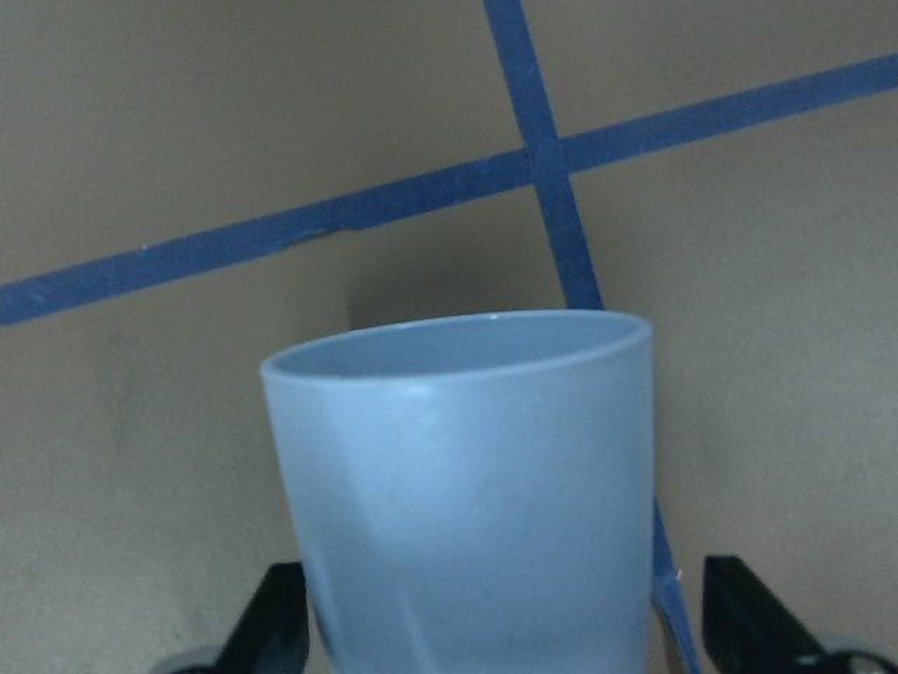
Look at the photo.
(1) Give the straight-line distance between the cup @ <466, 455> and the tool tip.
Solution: 6.3 cm
